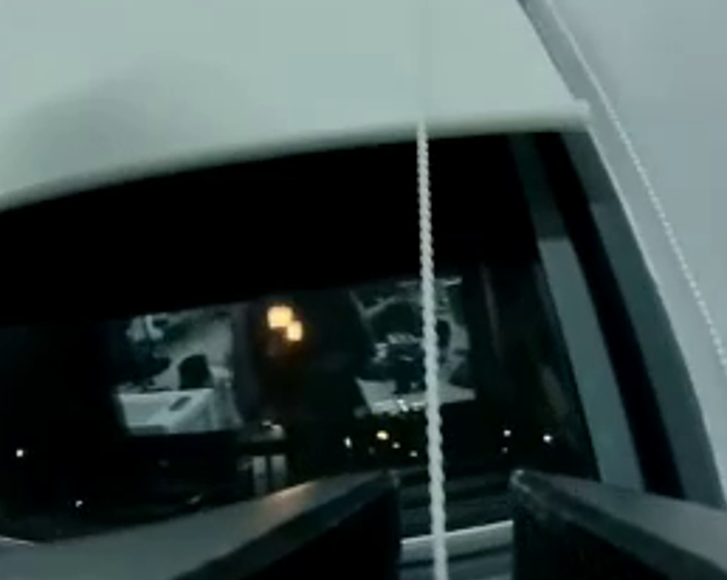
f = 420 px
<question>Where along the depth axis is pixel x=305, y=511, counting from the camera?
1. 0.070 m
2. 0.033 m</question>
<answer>1. 0.070 m</answer>
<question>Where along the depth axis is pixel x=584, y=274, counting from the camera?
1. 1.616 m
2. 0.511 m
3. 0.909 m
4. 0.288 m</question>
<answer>4. 0.288 m</answer>
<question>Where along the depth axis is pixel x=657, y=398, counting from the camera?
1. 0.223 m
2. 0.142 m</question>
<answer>1. 0.223 m</answer>
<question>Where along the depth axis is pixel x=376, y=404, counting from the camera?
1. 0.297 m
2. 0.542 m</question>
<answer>1. 0.297 m</answer>
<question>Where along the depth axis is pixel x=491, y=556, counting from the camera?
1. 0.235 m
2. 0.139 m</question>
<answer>1. 0.235 m</answer>
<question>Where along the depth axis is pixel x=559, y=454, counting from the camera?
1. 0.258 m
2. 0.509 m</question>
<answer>1. 0.258 m</answer>
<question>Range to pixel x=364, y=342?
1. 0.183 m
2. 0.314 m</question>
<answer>2. 0.314 m</answer>
